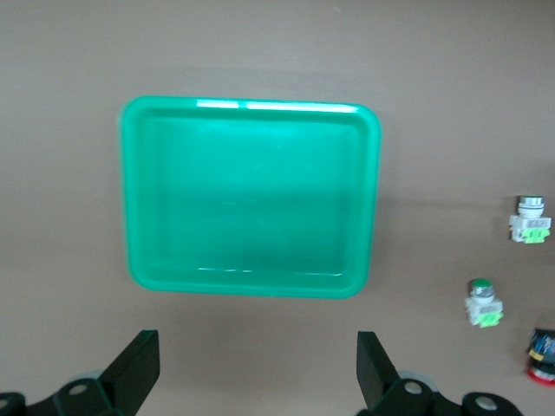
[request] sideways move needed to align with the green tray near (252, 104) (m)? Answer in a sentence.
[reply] That's 0.025 m left.
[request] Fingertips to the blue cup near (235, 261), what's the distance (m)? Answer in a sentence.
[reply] I'd need a view that shows the blue cup, and this one doesn't.
